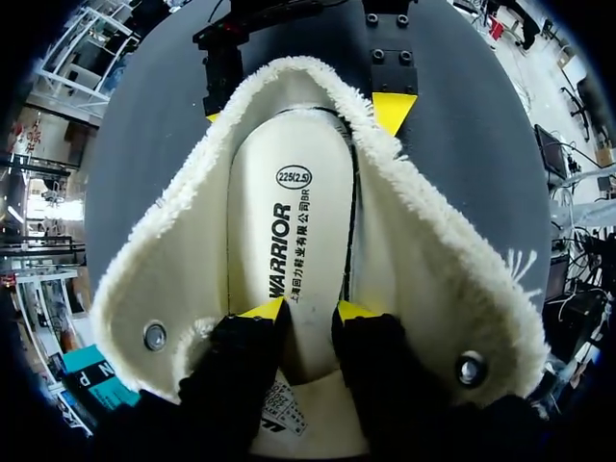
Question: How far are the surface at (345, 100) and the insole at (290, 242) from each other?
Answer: around 67 millimetres

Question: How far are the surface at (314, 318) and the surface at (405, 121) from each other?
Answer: around 125 millimetres

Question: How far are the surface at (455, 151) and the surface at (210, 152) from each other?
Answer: around 135 millimetres

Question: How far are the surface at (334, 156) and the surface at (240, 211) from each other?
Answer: around 52 millimetres

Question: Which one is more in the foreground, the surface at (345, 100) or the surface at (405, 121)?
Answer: the surface at (345, 100)

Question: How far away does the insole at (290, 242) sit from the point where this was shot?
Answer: around 94 millimetres

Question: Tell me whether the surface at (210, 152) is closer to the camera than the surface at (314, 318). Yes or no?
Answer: yes

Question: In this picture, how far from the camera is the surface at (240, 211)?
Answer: around 96 millimetres

